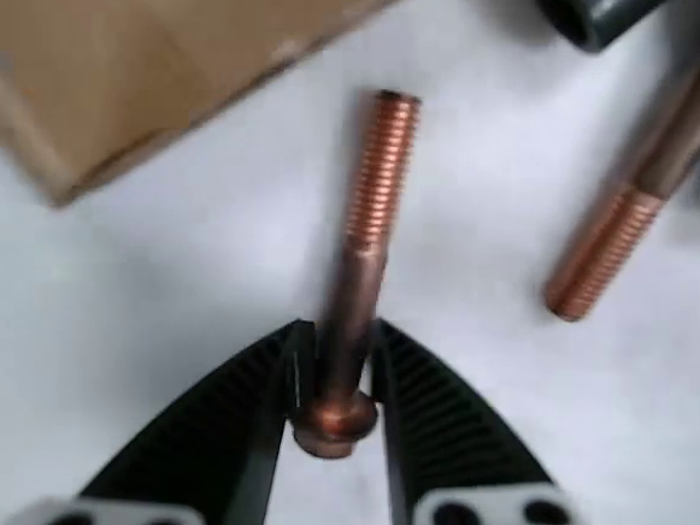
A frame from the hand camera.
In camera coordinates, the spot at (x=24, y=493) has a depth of 13.8 cm.
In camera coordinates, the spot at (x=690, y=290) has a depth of 11.6 cm.
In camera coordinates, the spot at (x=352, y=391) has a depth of 11.9 cm.
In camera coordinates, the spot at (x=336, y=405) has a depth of 11.8 cm.
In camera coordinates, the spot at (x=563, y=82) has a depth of 10.0 cm.
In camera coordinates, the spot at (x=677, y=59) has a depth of 9.7 cm.
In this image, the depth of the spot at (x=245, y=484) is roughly 8.8 cm.
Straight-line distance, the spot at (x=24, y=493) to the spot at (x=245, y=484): 8.6 cm.
